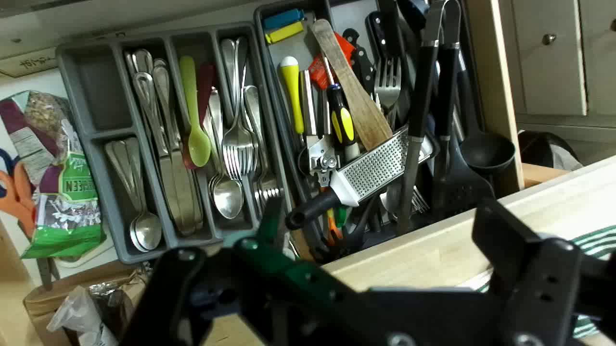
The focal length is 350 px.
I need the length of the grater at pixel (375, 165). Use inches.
about 5.2 in

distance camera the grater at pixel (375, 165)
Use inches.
about 22.0 in

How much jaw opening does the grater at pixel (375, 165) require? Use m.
about 0.060 m

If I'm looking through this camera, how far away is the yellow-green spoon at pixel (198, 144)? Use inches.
about 20.3 in

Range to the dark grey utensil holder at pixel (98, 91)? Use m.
about 0.493 m

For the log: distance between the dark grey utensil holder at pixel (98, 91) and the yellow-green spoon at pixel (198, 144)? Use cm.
about 15.2 cm

